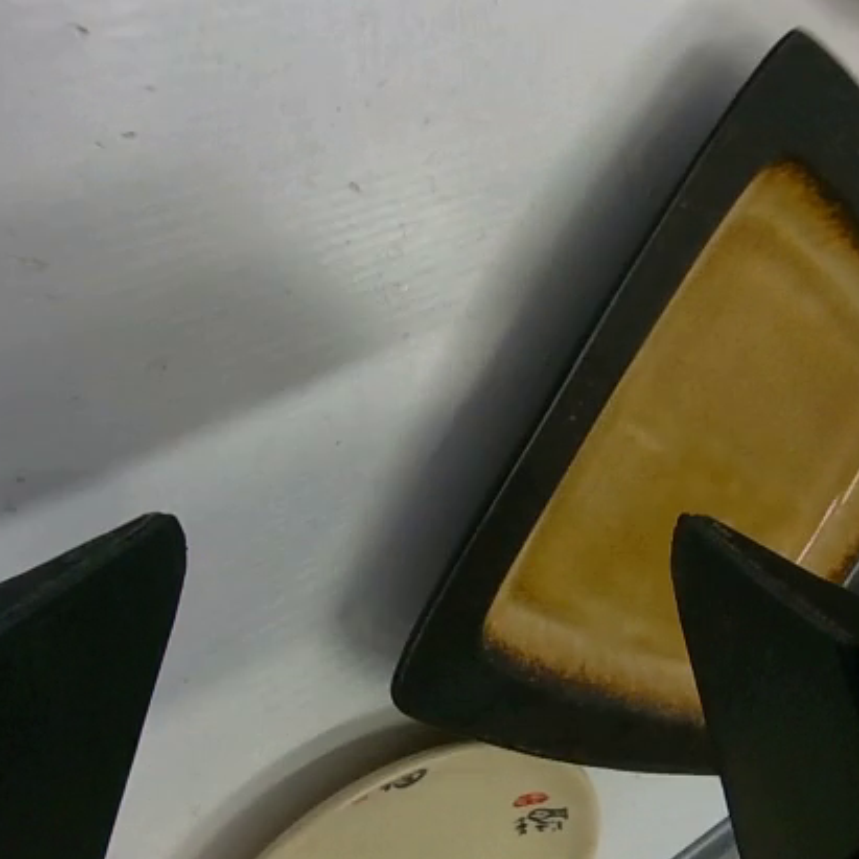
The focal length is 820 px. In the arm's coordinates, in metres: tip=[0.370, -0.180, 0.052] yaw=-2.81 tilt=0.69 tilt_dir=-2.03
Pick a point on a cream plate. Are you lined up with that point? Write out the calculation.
Cream plate: at (467, 839)
Going straight down, the gripper lands at: (325, 441)
Gap right in the picture ≈ 0.040 m
Gap up in the picture ≈ -0.160 m
Picture right, in the arm's axes = (cos(yaw), sin(yaw)) = (cos(-2.81), sin(-2.81)) = (-0.946, -0.326)
Picture up, in the arm's axes = (-sin(yaw), cos(yaw)) = (0.326, -0.946)
Move = gap right × picture right + gap up × picture up = 0.040 × (-0.946, -0.326) + (-0.160) × (0.326, -0.946) = (-0.090, 0.138) m
New position = tip + move = (0.370, -0.180) + (-0.090, 0.138) = (0.280, -0.042) m
Distance to move = √((-0.090)² + 0.138²) = 0.165 m
Lined up (within 0.02 m)? 0.165 ≥ 0.02, so no
